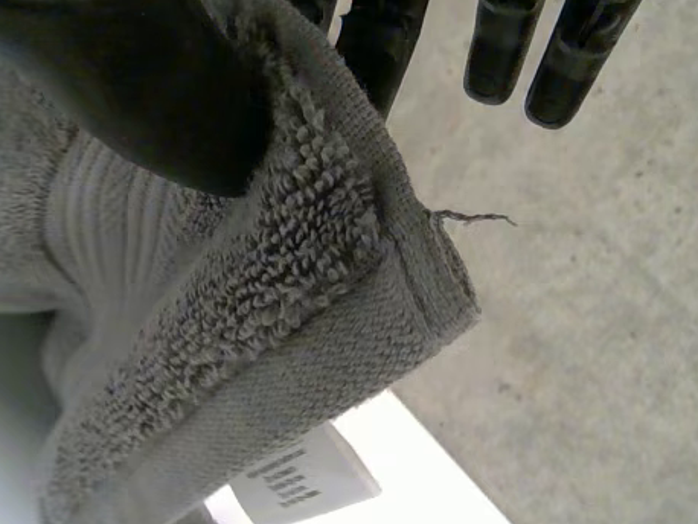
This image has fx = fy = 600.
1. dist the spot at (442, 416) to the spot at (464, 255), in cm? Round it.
about 20 centimetres
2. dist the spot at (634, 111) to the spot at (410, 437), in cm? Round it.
about 43 centimetres
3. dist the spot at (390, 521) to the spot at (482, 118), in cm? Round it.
about 44 centimetres
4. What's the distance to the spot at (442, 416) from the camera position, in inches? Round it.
about 29 inches
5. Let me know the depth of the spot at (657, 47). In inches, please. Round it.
about 24 inches
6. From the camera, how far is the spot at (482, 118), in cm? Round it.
about 68 centimetres
